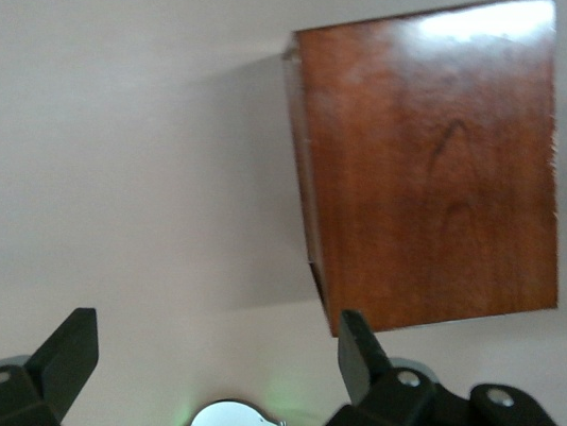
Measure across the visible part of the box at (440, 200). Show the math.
Actual size ≈ 33.8 cm
Edges: (415, 13), (456, 319)
Size in pixels = sqrt((456 - 415)^2 + (319 - 13)^2) = 309 px
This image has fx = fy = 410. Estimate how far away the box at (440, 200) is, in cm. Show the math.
Distance from the camera = focal length * actual size / size in pixels = 410 * 33.8 / 309 = 44.8 cm
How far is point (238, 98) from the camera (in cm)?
63.9
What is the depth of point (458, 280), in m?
0.458
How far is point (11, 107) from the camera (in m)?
0.655
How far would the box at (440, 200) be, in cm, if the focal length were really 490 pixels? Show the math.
Distance from the camera = focal length * actual size / size in pixels = 490 * 33.8 / 309 = 53.6 cm
